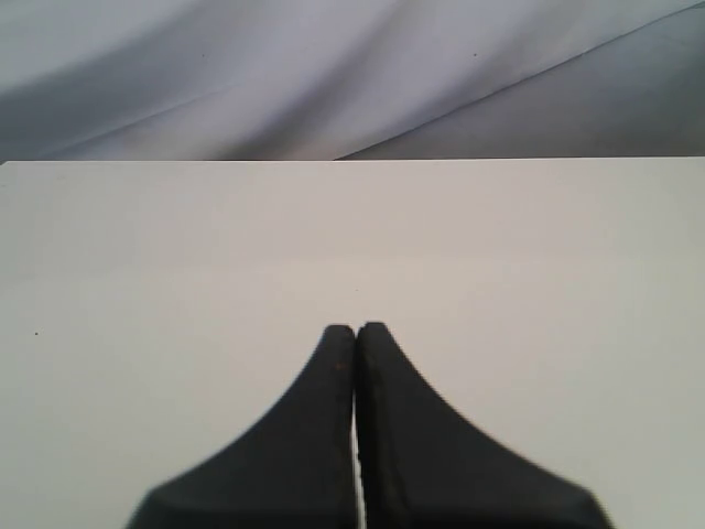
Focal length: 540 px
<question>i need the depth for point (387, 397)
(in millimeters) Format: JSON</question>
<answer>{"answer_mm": 84}</answer>
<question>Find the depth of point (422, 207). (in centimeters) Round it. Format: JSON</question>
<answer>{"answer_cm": 57}</answer>
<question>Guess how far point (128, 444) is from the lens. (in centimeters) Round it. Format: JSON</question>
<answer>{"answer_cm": 33}</answer>
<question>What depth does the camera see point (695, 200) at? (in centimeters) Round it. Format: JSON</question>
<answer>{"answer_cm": 57}</answer>
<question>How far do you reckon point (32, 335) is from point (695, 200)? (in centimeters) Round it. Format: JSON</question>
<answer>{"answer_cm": 63}</answer>
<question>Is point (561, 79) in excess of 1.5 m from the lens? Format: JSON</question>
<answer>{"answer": false}</answer>
